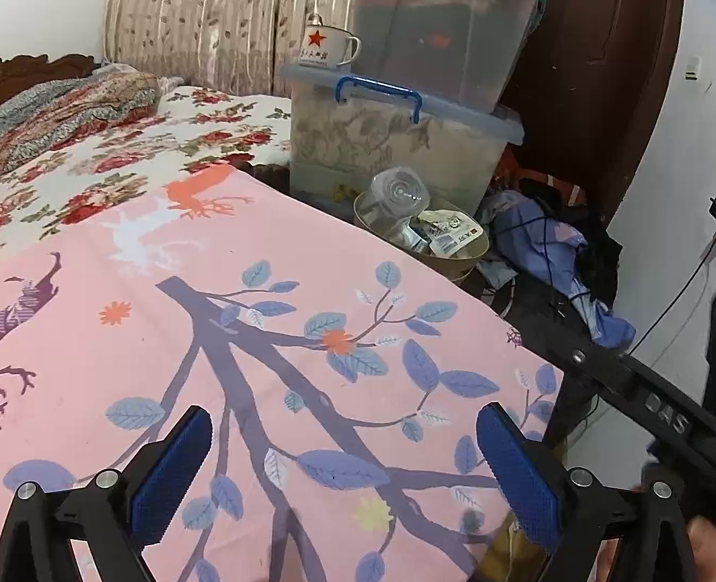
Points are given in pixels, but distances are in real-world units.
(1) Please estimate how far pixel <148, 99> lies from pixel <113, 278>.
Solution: 133.8 centimetres.
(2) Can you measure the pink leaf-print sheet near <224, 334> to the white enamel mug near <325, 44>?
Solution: 55.9 centimetres.
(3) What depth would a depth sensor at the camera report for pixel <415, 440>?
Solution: 21.4 centimetres.
